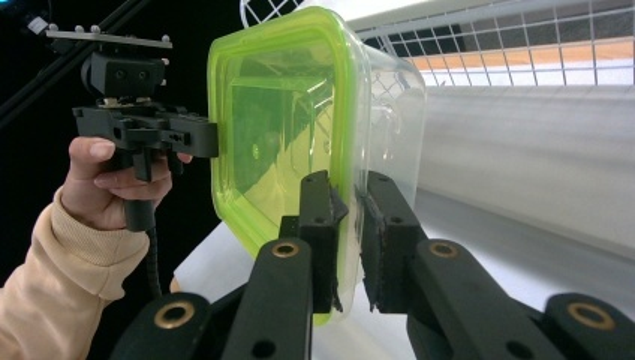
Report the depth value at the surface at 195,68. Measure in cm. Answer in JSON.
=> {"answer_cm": 118.7}
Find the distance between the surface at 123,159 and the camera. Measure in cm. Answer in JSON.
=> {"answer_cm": 26.6}
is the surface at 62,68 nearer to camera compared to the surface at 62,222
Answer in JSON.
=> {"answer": false}
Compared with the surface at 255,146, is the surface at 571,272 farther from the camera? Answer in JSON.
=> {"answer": true}
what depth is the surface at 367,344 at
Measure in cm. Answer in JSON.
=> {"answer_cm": 28.5}
